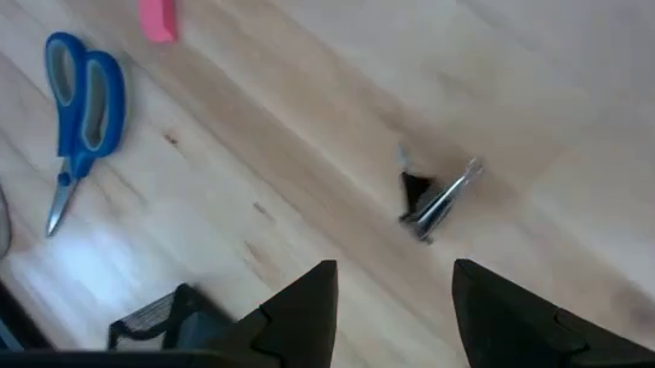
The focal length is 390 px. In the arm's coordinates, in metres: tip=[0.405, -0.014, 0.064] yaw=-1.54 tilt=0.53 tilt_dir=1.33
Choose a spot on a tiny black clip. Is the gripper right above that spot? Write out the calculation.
Tiny black clip: at (438, 198)
Where the gripper would land: (463, 227)
Gap right in the image ≈ -0.004 m
Gap up in the image ≈ 0.016 m
Image right, in the arm's axes = (cos(yaw), sin(yaw)) = (cos(-1.54), sin(-1.54)) = (0.031, -1.000)
Image up, in the arm's axes = (-sin(yaw), cos(yaw)) = (1.000, 0.031)
Move = gap right * image right + gap up * image up = -0.004 * (0.031, -1.000) + 0.016 * (1.000, 0.031) = (0.016, 0.004) m
Goal = tip + move = (0.405, -0.014) + (0.016, 0.004) = (0.421, -0.010) m
Distance to move = sqrt(0.016^2 + 0.004^2) = 0.016 m
Lined up (within 0.02 m)? 0.016 < 0.02, so yes
